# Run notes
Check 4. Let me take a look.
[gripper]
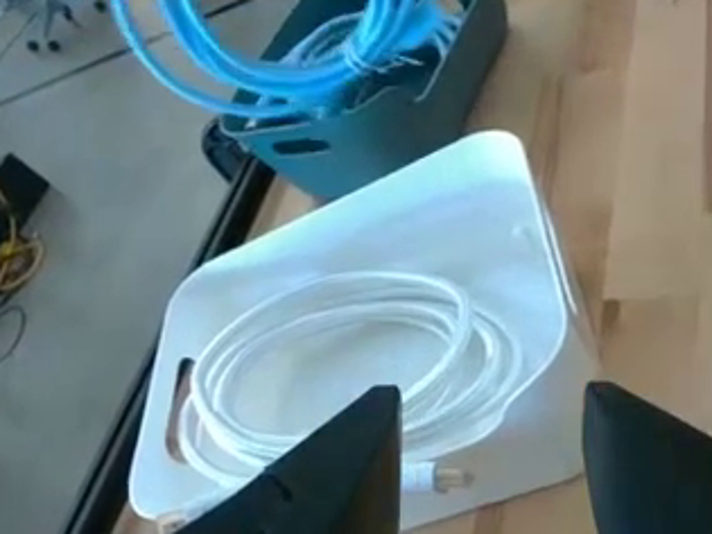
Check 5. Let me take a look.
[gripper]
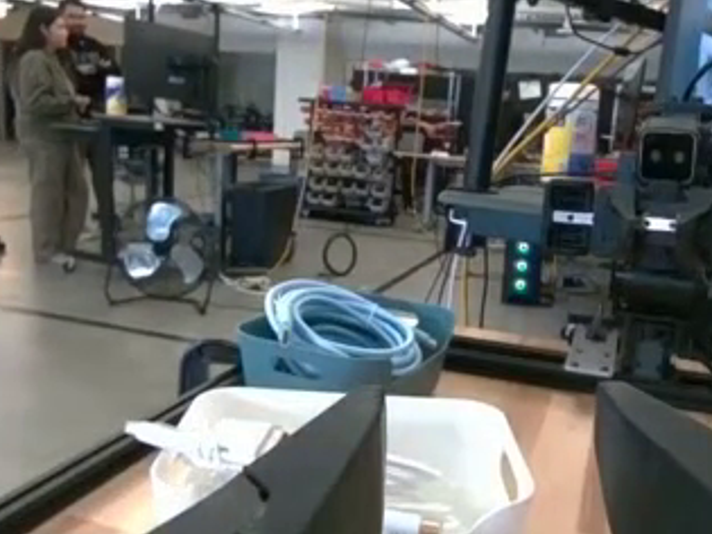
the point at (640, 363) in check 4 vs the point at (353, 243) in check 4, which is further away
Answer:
The point at (353, 243) in check 4.
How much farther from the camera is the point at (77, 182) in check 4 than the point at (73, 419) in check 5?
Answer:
64.9cm.
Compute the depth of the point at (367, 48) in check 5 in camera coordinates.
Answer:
589.5cm.
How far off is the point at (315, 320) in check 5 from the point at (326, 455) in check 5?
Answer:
60.9cm.
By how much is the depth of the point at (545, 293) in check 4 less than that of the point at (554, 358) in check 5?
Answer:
48.6cm.
